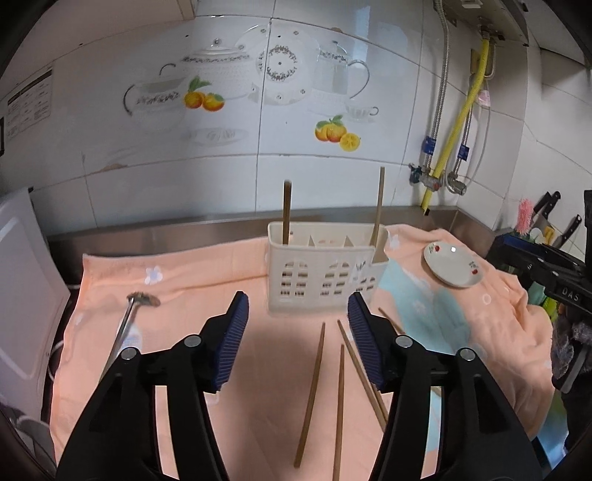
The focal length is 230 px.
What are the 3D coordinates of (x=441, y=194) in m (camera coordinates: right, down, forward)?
(0.436, -0.136, 0.584)

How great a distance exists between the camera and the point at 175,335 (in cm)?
29.3

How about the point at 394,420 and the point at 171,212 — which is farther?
the point at 171,212

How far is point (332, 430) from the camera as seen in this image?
0.681 ft

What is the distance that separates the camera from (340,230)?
364 mm

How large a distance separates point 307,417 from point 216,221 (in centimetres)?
33.9

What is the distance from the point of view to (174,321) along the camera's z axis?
1.029 feet

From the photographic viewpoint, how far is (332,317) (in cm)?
37.5

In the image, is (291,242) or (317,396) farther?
(291,242)

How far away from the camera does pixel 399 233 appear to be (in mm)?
546

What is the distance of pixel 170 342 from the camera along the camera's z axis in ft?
0.92

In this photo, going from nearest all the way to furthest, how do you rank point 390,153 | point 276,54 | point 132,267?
point 276,54 < point 132,267 < point 390,153

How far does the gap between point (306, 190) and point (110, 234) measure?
1.282 ft

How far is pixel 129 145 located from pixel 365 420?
538 millimetres

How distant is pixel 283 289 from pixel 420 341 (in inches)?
10.35

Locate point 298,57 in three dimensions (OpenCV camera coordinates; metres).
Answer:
(0.001, -0.300, 0.289)

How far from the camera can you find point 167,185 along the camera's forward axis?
339 mm
